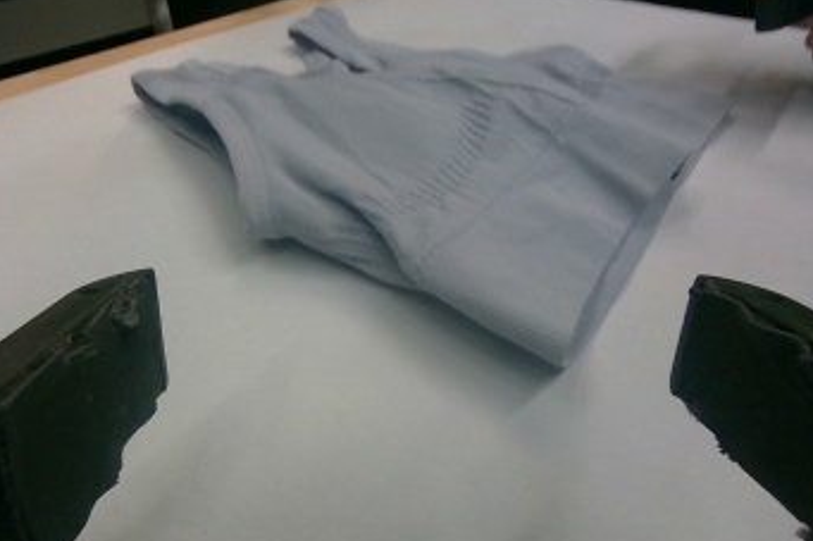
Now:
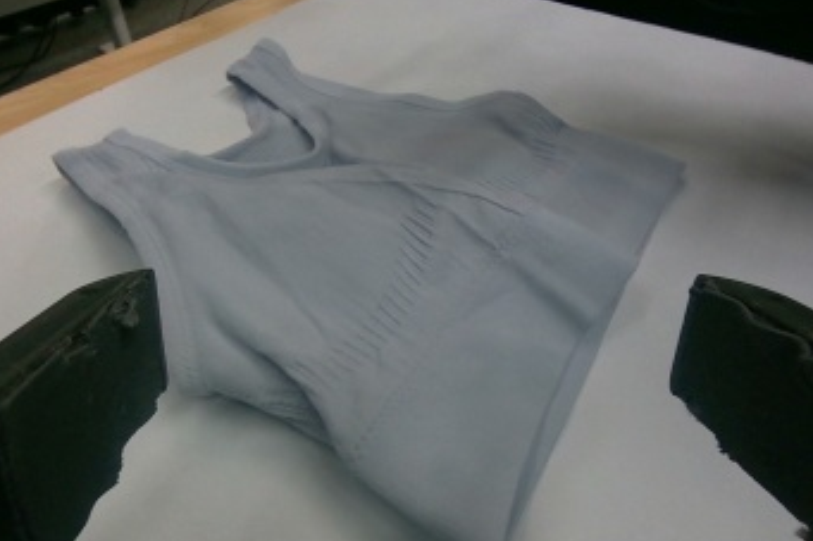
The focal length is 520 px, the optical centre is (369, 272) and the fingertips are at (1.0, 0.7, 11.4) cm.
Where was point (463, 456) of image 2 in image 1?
[526, 282]
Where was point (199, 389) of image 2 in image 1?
[268, 227]
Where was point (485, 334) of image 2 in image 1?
[542, 202]
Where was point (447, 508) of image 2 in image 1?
[513, 308]
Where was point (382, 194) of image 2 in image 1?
[442, 88]
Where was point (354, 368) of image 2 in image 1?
[418, 208]
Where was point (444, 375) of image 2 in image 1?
[505, 224]
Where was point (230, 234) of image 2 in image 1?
[299, 111]
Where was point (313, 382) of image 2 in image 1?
[380, 211]
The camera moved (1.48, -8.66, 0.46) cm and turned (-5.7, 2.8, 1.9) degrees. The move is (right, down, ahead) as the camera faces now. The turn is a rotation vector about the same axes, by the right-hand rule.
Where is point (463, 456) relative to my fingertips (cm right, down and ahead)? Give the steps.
Same point in image 1: (526, 282)
Lens distortion: small
Corrected for the turn = (526, 282) rotated by (5.7, -2.8, -1.9) degrees = (499, 226)
Parallax in y = 226 - 456 = -230 px
Pixels from centre = 226 - 272 = -46 px
Depth = (focal length * move down - pixels from centre * move ahead) / parallax = (520 * (-8.66) - (-46) * 0.46) / (-230) = (-4503.2 - (-21.16)) / (-230) = -4482.04 / (-230) = 19.5 cm
Right of the camera = (x - centre x) * depth / focal length = (463 - 369) * 19.5 / 520 = 3.5 cm
Down from the camera = (y - centre y) * depth / focal length = (456 - 272) * 19.5 / 520 = 6.9 cm
Offset = (right, down, depth) - fingertips = (3.5, 6.9, 19.5) - (1.0, 0.7, 11.4) = (2.5, 6.2, 8.1) cm
Between the fingers? no
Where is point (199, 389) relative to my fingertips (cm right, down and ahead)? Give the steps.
Same point in image 1: (268, 227)
Lens distortion: small
Corrected for the turn = (268, 227) rotated by (5.7, -2.8, -1.9) degrees = (237, 177)
Parallax in y = 177 - 389 = -212 px
Pixels from centre = 177 - 272 = -95 px
Depth = (focal length * move down - pixels from centre * move ahead) / parallax = (520 * (-8.66) - (-95) * 0.46) / (-212) = (-4503.2 - (-43.7)) / (-212) = -4459.5 / (-212) = 21.0 cm
Right of the camera = (x - centre x) * depth / focal length = (199 - 369) * 21.0 / 520 = -6.9 cm
Down from the camera = (y - centre y) * depth / focal length = (389 - 272) * 21.0 / 520 = 4.7 cm
Offset = (right, down, depth) - fingertips = (-6.9, 4.7, 21.0) - (1.0, 0.7, 11.4) = (-7.9, 4.0, 9.6) cm
Between the fingers? no
